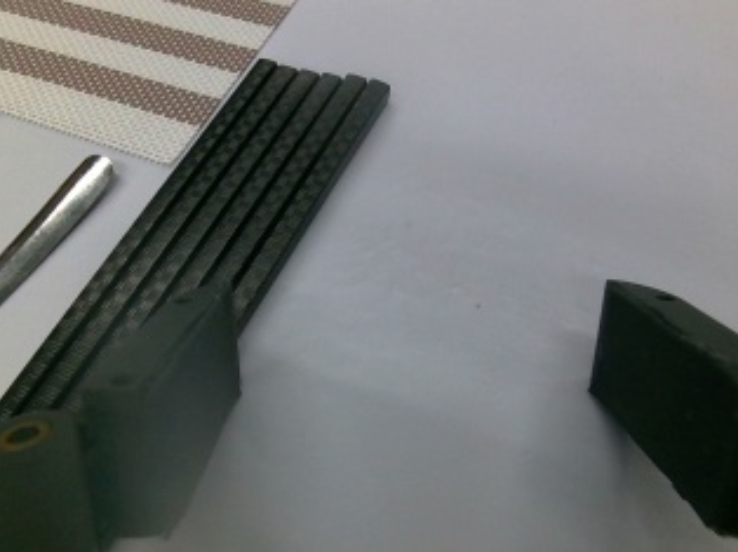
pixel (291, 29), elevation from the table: 0.0 cm.
